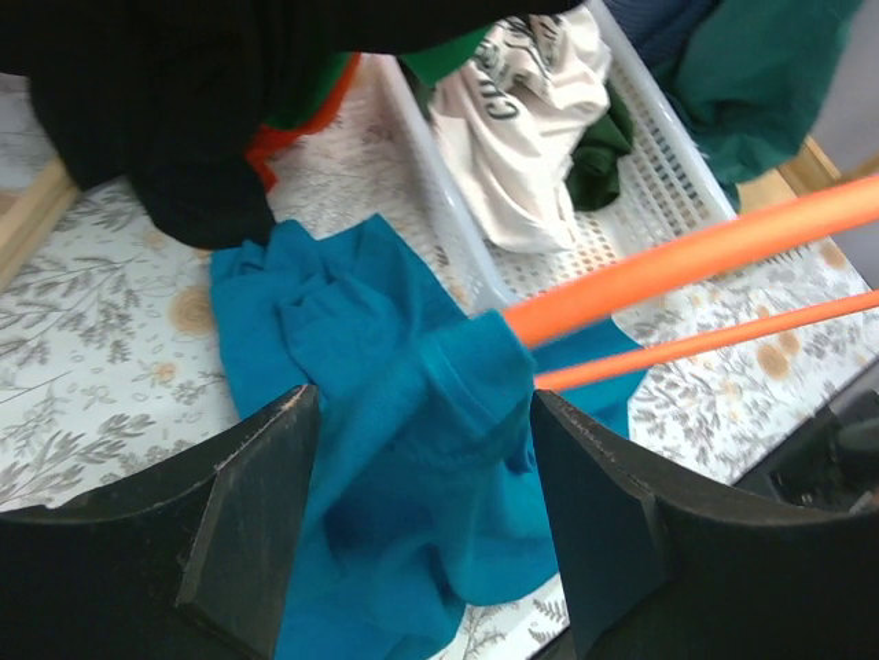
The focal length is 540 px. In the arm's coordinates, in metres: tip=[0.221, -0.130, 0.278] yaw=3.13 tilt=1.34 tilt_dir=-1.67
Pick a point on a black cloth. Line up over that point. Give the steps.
Black cloth: pixel (154, 92)
Where the gripper would land: (309, 514)
Gap right in the picture: about -0.140 m
Gap up in the picture: about 0.253 m
Picture right, in the arm's axes = (cos(yaw), sin(yaw)) = (cos(3.13), sin(3.13)) = (-1.000, 0.012)
Picture up, in the arm's axes = (-sin(yaw), cos(yaw)) = (-0.012, -1.000)
Move = gap right * picture right + gap up * picture up = -0.140 * (-1.000, 0.012) + 0.253 * (-0.012, -1.000) = (0.137, -0.255) m
New position = tip + move = (0.221, -0.130) + (0.137, -0.255) = (0.358, -0.385) m
Length of the move = sqrt(0.137^2 + (-0.255)^2) = 0.289 m
Lined up already (within 0.02 m)? 0.289 >= 0.02, so no
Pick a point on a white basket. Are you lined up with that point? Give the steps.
White basket: pixel (673, 195)
Where the gripper would land: (309, 514)
Gap right in the picture: about 0.301 m
Gap up in the picture: about 0.288 m
Picture right, in the arm's axes = (cos(yaw), sin(yaw)) = (cos(3.13), sin(3.13)) = (-1.000, 0.012)
Picture up, in the arm's axes = (-sin(yaw), cos(yaw)) = (-0.012, -1.000)
Move = gap right * picture right + gap up * picture up = 0.301 * (-1.000, 0.012) + 0.288 * (-0.012, -1.000) = (-0.304, -0.284) m
New position = tip + move = (0.221, -0.130) + (-0.304, -0.284) = (-0.083, -0.414) m
Length of the move = sqrt((-0.304)^2 + (-0.284)^2) = 0.416 m
Lined up (within 0.02 m)? 0.416 >= 0.02, so no
